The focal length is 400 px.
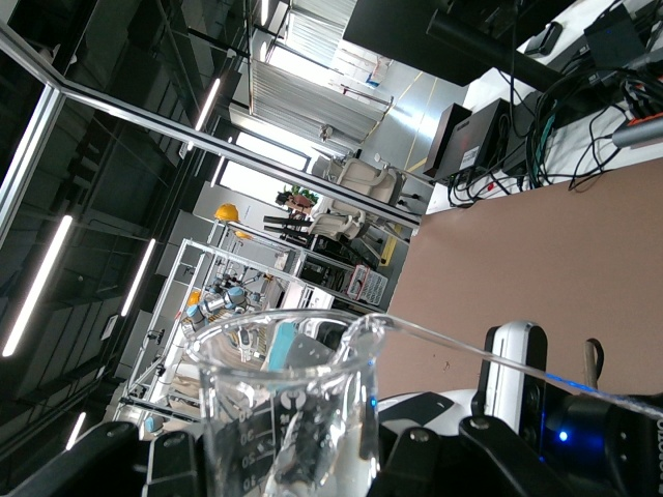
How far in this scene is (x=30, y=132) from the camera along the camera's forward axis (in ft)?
3.52

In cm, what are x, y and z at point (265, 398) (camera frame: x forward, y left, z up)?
(9.4, 1.6, -3.5)

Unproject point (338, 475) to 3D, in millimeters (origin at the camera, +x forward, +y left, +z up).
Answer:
(90, -1, -51)

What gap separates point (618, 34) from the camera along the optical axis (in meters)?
0.65

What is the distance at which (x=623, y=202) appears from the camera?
1.857 feet

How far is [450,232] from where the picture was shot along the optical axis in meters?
1.07

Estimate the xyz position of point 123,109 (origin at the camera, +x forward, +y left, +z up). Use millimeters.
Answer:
(1115, 589, 395)

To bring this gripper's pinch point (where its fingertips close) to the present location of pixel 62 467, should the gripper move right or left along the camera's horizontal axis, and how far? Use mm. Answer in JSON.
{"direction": "left", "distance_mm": 50}

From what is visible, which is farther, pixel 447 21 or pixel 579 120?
pixel 579 120

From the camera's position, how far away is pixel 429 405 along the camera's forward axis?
0.34m

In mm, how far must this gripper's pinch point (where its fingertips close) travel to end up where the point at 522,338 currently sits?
165

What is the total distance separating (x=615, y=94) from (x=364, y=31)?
491 mm

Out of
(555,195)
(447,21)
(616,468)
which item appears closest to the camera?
(616,468)

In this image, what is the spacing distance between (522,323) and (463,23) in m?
0.59

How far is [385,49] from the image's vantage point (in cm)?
88.4

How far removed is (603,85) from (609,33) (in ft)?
0.30

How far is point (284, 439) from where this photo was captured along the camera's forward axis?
97mm

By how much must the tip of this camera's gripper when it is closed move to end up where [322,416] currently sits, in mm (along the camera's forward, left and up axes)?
(-66, -8, 19)

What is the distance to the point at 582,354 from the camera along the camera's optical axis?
54.2cm

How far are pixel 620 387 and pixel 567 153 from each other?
1.431 feet

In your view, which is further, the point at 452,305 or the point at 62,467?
the point at 452,305

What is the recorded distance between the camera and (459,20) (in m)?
0.67

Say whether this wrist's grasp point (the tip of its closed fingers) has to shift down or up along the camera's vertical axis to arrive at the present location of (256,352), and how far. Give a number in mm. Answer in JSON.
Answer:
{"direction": "up", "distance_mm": 27}

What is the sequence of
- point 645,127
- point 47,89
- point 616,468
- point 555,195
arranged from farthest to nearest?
point 47,89 → point 555,195 → point 645,127 → point 616,468

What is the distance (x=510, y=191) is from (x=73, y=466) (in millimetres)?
921

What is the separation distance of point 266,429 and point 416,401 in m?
0.28
